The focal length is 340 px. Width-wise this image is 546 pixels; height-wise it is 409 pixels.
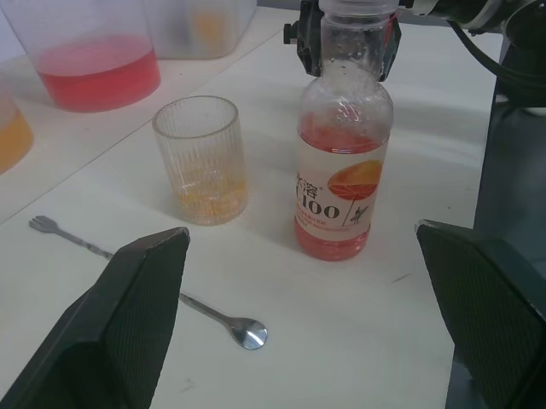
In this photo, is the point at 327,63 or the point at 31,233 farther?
the point at 31,233

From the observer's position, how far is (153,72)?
1.635 feet

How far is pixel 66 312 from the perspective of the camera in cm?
6.2

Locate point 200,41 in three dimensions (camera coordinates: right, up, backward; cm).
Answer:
(-11.9, 26.5, -54.5)

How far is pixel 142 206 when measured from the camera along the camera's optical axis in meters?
0.338

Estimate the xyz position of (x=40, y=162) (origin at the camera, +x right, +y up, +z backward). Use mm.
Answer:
(-282, 51, -404)

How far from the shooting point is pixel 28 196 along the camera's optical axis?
0.360 m

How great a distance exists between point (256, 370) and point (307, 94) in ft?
0.596

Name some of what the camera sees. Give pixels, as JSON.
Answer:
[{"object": "glass", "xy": [201, 158]}]

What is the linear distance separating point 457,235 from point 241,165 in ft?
0.740

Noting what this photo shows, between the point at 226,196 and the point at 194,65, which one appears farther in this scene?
the point at 194,65

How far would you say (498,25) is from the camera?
0.288 meters

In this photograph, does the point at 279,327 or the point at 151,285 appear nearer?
the point at 151,285

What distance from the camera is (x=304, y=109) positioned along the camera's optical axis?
211 millimetres

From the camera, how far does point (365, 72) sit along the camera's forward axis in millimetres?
188

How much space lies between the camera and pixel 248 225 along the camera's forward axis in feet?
1.046

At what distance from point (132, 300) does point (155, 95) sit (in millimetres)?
501

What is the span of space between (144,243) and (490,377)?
0.266ft
